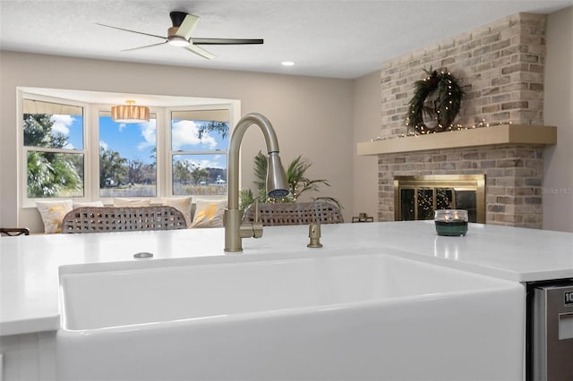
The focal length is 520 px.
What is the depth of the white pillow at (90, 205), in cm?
635.9
